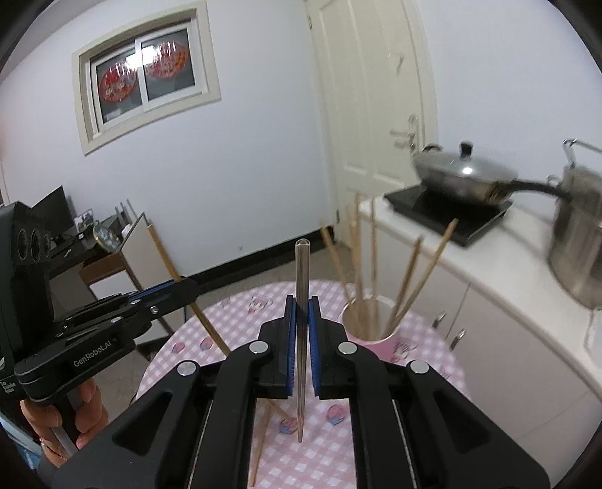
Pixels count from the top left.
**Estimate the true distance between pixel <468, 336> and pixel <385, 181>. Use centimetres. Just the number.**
98.0

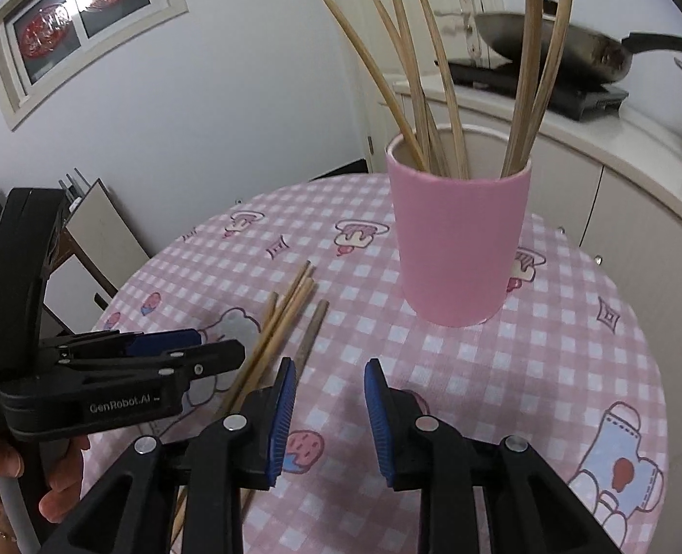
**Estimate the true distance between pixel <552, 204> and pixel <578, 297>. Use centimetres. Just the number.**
20.7

